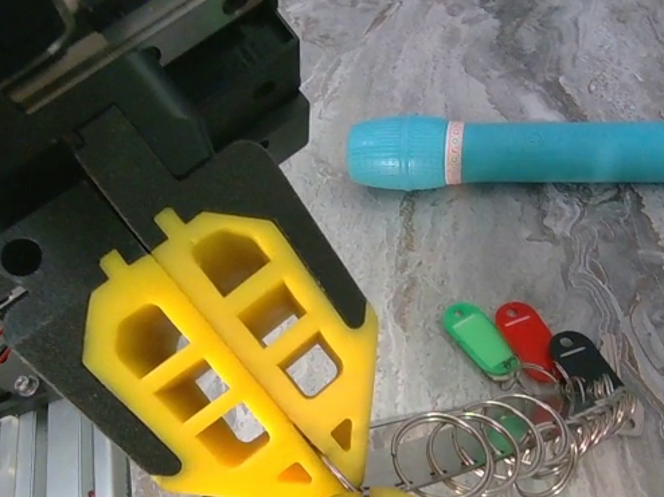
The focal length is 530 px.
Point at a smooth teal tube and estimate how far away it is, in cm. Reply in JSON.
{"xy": [561, 151], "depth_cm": 29.0}
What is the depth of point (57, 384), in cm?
8.4
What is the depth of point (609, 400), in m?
0.23
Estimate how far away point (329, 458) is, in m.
0.10
